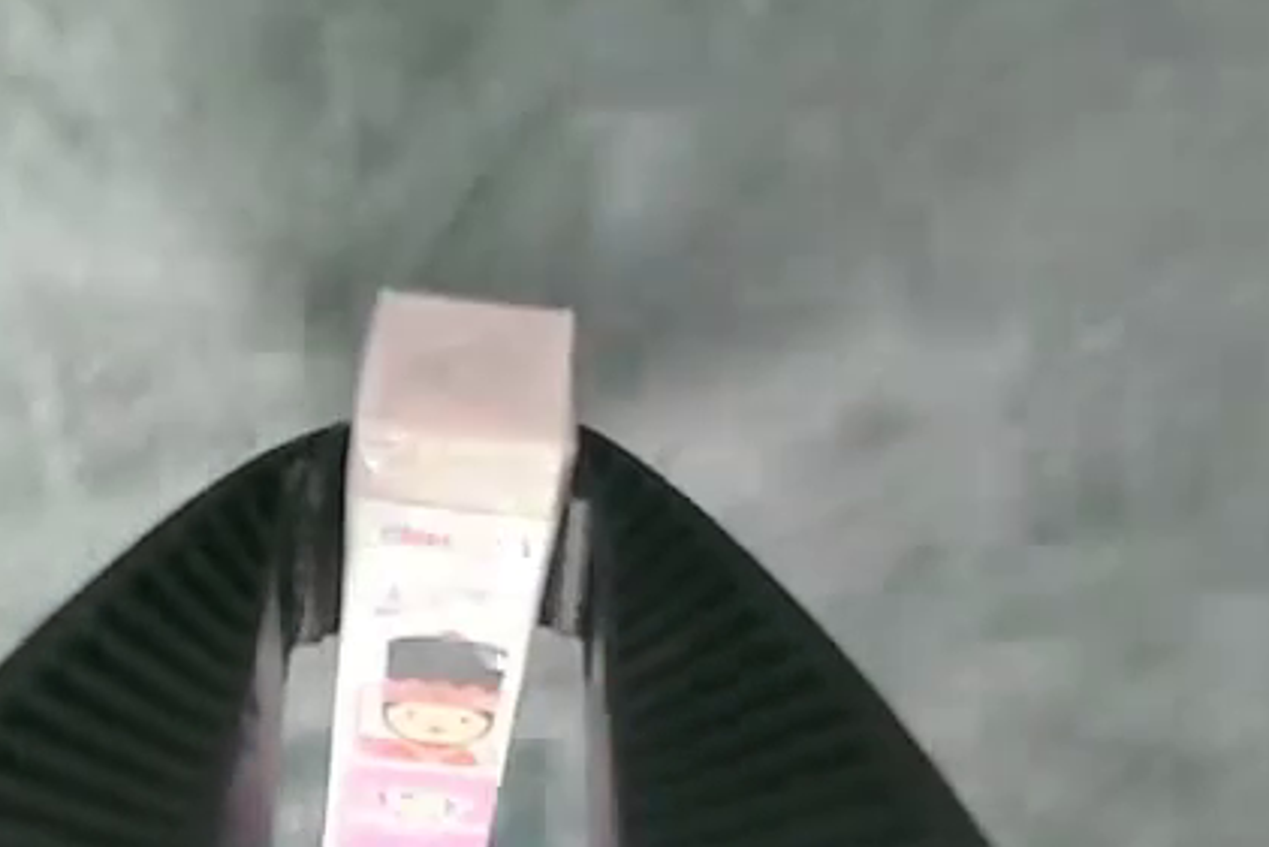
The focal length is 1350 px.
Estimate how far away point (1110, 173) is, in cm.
11.6
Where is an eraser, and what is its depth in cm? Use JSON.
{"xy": [453, 574], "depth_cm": 11.3}
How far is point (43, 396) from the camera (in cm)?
13.1
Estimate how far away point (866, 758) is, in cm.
8.8
